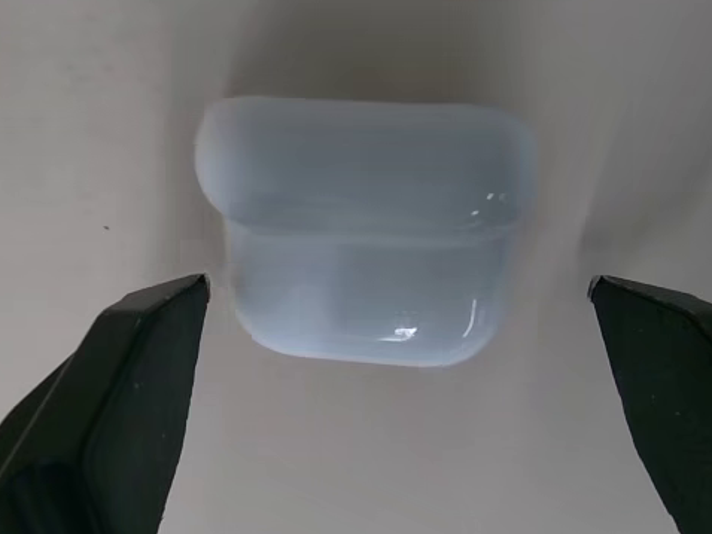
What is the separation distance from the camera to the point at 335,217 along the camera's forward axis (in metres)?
0.087

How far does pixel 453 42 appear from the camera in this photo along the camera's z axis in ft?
0.293

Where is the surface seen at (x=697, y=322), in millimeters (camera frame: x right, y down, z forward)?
(45, 7, 77)

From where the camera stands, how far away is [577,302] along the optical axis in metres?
0.103

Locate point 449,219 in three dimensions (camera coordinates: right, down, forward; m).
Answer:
(0.014, -0.007, 0.087)

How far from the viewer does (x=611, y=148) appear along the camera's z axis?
94 mm

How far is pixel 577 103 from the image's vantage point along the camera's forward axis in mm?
92

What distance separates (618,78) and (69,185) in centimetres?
9.5

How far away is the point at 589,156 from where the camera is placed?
95mm

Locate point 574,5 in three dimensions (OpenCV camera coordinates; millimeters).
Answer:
(33, -40, 88)

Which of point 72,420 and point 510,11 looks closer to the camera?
point 72,420

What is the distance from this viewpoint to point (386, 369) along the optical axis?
10.6 centimetres

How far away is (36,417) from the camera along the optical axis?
2.45 inches

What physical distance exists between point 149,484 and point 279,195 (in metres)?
0.044

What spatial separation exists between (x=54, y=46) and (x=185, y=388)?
6.2 centimetres

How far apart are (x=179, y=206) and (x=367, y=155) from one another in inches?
1.44

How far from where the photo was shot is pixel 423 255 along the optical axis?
0.090 meters

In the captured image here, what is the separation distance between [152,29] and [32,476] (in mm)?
70

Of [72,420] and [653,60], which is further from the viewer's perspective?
[653,60]

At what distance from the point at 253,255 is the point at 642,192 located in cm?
6.5
